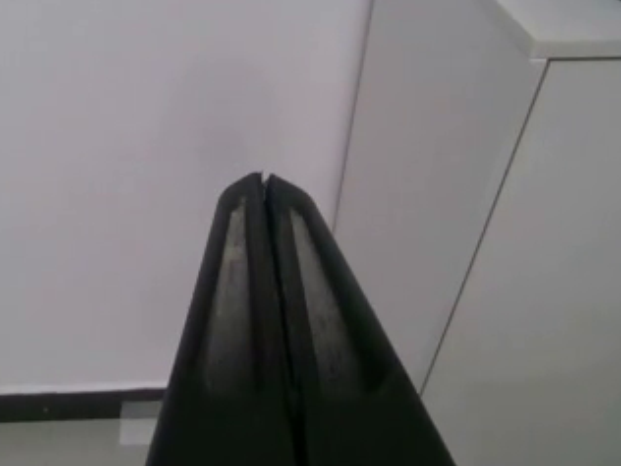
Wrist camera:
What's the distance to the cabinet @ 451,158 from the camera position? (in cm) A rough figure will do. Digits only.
47
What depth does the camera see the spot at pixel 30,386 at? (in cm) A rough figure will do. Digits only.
90
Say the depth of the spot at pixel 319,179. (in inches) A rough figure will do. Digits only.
29
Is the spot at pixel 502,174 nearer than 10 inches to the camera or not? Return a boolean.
false
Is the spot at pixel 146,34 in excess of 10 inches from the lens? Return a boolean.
true
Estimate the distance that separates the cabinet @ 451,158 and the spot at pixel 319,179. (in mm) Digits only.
295
